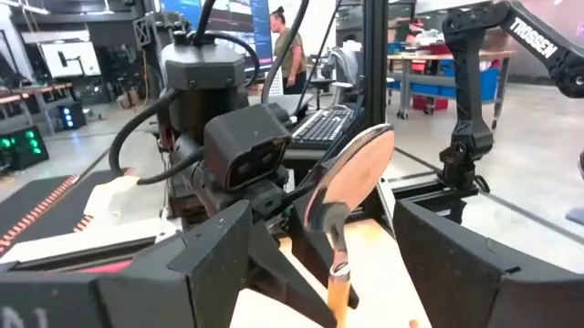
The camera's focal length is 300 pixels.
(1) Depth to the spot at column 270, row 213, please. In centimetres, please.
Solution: 22.3
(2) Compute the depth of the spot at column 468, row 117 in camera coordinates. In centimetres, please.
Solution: 65.0
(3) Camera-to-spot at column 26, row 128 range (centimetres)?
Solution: 347.4
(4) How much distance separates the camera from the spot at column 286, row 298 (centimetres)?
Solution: 18.9
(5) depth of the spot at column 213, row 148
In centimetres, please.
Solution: 19.4
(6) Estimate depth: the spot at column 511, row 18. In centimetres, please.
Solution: 53.8
